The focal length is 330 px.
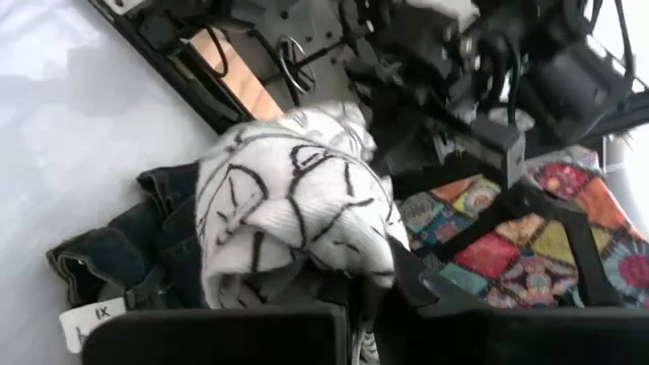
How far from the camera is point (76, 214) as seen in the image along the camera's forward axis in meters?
0.287

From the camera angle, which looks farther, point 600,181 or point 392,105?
point 600,181

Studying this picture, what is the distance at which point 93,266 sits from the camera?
0.769 ft

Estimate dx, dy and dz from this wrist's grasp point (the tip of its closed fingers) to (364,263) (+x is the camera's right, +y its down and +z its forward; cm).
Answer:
(-0.2, -0.1, -3.4)

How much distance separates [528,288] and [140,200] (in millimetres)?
1947

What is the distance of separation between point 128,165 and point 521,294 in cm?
193.7

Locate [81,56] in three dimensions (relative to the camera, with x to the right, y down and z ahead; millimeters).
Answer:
(-253, -133, 333)

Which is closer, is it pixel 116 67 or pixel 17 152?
pixel 17 152

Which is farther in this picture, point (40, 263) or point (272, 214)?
point (40, 263)

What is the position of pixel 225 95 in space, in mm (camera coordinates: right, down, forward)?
(-152, -134, 488)

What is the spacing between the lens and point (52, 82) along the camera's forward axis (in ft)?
0.993

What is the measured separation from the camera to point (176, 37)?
385mm

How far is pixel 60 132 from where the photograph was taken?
0.296 m

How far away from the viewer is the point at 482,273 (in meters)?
1.879

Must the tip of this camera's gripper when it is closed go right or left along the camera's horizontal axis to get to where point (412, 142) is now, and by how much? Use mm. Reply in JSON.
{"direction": "right", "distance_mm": 57}

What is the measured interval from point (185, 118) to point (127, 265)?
0.239 meters

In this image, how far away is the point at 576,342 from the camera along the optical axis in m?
0.036

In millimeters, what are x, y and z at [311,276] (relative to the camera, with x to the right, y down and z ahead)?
(-3, 20, 71)

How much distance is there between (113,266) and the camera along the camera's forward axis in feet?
0.795

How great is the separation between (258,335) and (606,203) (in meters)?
2.396

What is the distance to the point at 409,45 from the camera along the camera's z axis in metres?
0.228

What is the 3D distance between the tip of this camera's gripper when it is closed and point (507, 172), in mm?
172

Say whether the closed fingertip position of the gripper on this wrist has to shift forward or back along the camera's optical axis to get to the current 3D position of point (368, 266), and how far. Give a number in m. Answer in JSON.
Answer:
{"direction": "back", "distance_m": 0.035}

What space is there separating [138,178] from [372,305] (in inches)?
12.93

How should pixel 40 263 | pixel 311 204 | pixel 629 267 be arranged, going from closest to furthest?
pixel 311 204, pixel 40 263, pixel 629 267

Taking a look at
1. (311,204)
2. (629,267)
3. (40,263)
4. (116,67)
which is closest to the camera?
(311,204)

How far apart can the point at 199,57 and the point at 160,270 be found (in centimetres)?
30.9
